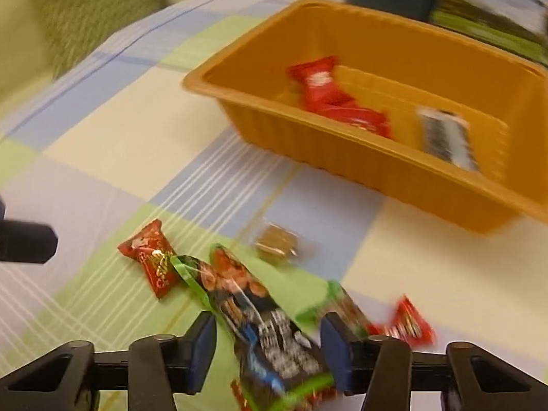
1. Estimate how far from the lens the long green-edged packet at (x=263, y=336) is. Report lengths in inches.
7.1 inches.
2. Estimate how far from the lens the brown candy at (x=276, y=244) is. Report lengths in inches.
9.3 inches.
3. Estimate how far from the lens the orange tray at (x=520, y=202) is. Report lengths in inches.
7.2 inches.
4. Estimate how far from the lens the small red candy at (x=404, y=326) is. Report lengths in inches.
7.6 inches.
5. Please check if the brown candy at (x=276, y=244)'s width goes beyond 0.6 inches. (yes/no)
Yes.
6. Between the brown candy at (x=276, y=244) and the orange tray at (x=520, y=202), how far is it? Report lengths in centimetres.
14.9 centimetres.
